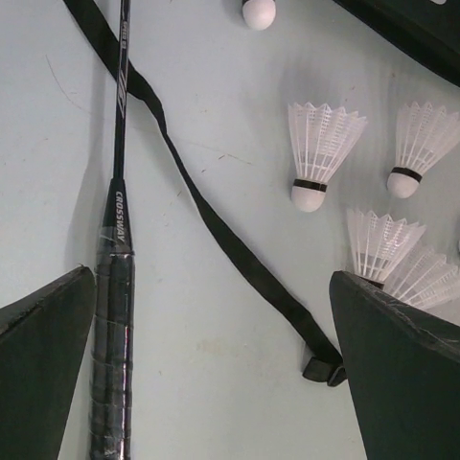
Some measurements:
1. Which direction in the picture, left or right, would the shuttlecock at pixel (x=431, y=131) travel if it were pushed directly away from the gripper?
right
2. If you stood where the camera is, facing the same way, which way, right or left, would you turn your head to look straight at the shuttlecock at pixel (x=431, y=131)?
right
